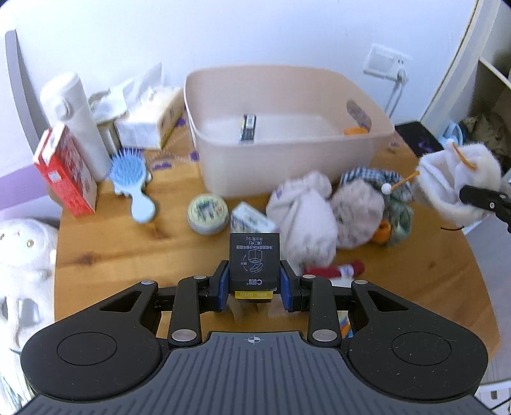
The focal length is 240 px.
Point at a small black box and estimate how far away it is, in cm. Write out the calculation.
Location: (255, 260)
Edge pixels: (254, 233), (254, 291)
Apparent size = 291 − 233 = 58 px
Real size ≈ 3.3 cm
Distance = focal length × real size ÷ apparent size = 240 × 3.3 ÷ 58 = 13.7 cm
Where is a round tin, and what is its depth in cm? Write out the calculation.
Location: (208, 214)
Edge pixels: (187, 218), (228, 210)
Apparent size = √((228 − 187)² + (218 − 210)²) = 42 px
Real size ≈ 5.4 cm
Distance = focal length × real size ÷ apparent size = 240 × 5.4 ÷ 42 = 30.9 cm
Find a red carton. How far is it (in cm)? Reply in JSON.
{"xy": [65, 172], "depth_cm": 22.5}
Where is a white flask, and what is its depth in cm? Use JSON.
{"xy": [75, 121], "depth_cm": 23.4}
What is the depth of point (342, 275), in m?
0.24
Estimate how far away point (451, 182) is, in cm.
17.1
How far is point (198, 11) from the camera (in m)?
0.31
